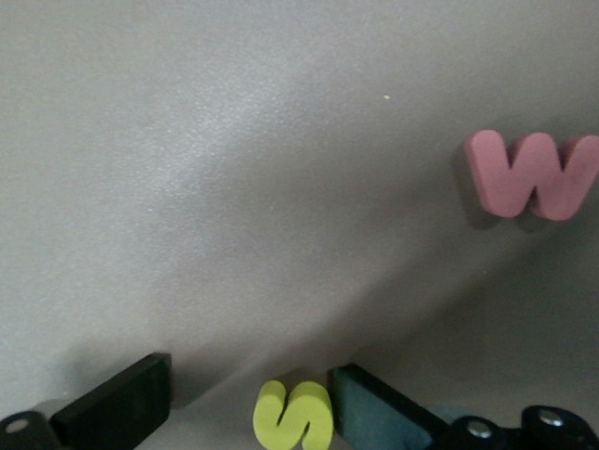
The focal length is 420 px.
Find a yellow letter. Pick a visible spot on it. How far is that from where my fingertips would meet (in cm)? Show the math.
Where the fingertips would meet: pixel (255, 353), depth ≈ 16.4 cm
Yellow letter: pixel (280, 428), depth ≈ 12.7 cm
Ahead = object depth - fingertip depth = 12.7 - 16.4 = -3.7 cm
Right of the fingertips ≈ 1.0 cm
Down from the fingertips ≈ 0.9 cm
Straight-line distance = √(ahead² + right² + down²) = √((-3.7)² + 1.0² + 0.9²) = 3.9 cm
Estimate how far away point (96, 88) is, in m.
0.135
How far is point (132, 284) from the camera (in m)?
0.138
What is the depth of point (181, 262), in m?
0.136
